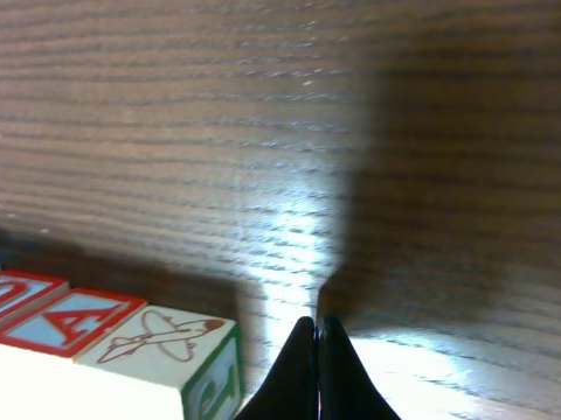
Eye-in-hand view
Operator: Would you say the surface at x=269, y=328 lies more than 0.05 m from where the camera is? Answer yes or no.
Robot: Yes
Operator: The surface at x=60, y=211 is how far from the surface at x=156, y=205?
Robot: Around 0.036 m.
Operator: The surface at x=468, y=125 nearer to the lens than the surface at x=215, y=371? Answer yes or no.
Robot: Yes
